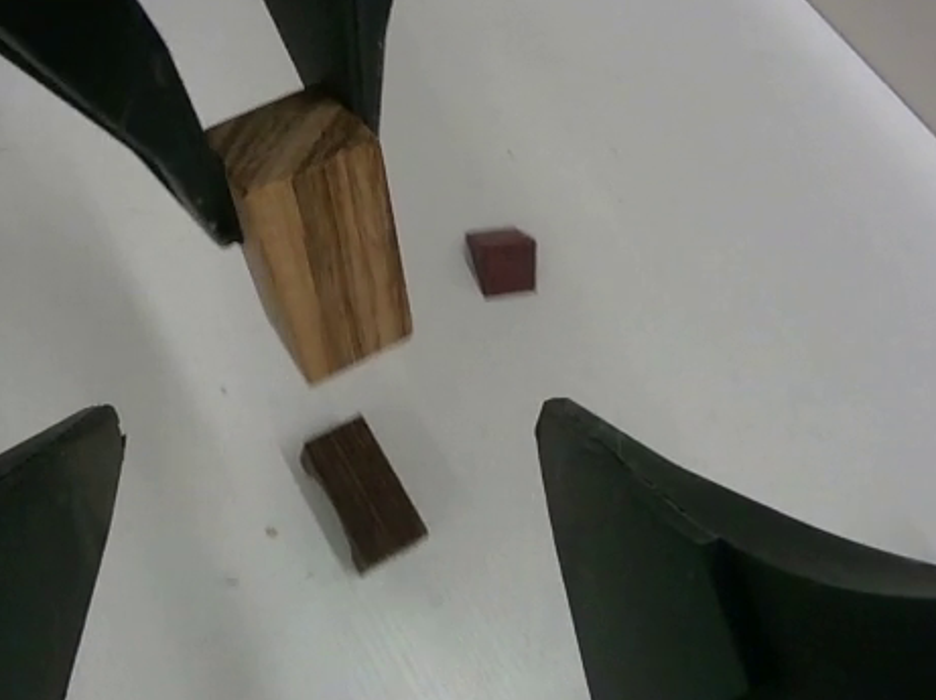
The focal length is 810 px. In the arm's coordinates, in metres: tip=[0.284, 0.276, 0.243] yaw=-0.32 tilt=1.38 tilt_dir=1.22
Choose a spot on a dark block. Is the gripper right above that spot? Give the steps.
Dark block: pixel (364, 494)
Going straight down, the gripper lands at: (276, 609)
Offset right in the image ≈ 0.034 m
Offset up in the image ≈ 0.043 m
Image right, in the arm's axes = (cos(yaw), sin(yaw)) = (cos(-0.32), sin(-0.32)) = (0.949, -0.315)
Image up, in the arm's axes = (-sin(yaw), cos(yaw)) = (0.315, 0.949)
Move = offset right × image right + offset up × image up = 0.034 × (0.949, -0.315) + 0.043 × (0.315, 0.949) = (0.046, 0.030) m
Goal = tip + move = (0.284, 0.276) + (0.046, 0.030) = (0.330, 0.306) m
Distance to move = √(0.046² + 0.030²) = 0.055 m
Lined up (within 0.02 m)? 0.055 ≥ 0.02, so no
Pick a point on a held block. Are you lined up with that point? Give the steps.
Held block: pixel (319, 240)
Going straight down, the gripper lands at: (276, 609)
Offset right in the image ≈ -0.003 m
Offset up in the image ≈ 0.040 m
Image right, in the arm's axes = (cos(yaw), sin(yaw)) = (cos(-0.32), sin(-0.32)) = (0.949, -0.315)
Image up, in the arm's axes = (-sin(yaw), cos(yaw)) = (0.315, 0.949)
Move = offset right × image right + offset up × image up = -0.003 × (0.949, -0.315) + 0.040 × (0.315, 0.949) = (0.010, 0.039) m
Goal = tip + move = (0.284, 0.276) + (0.010, 0.039) = (0.294, 0.315) m
Distance to move = √(0.010² + 0.039²) = 0.040 m
Lined up (within 0.02 m)? 0.040 ≥ 0.02, so no
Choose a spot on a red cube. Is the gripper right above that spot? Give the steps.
Red cube: pixel (500, 258)
Going straight down, the gripper lands at: (276, 609)
Offset right in the image ≈ 0.108 m
Offset up in the image ≈ 0.171 m
Image right, in the arm's axes = (cos(yaw), sin(yaw)) = (cos(-0.32), sin(-0.32)) = (0.949, -0.315)
Image up, in the arm's axes = (-sin(yaw), cos(yaw)) = (0.315, 0.949)
Move = offset right × image right + offset up × image up = 0.108 × (0.949, -0.315) + 0.171 × (0.315, 0.949) = (0.156, 0.128) m
Goal = tip + move = (0.284, 0.276) + (0.156, 0.128) = (0.440, 0.404) m
Distance to move = √(0.156² + 0.128²) = 0.202 m
Lined up (within 0.02 m)? 0.202 ≥ 0.02, so no
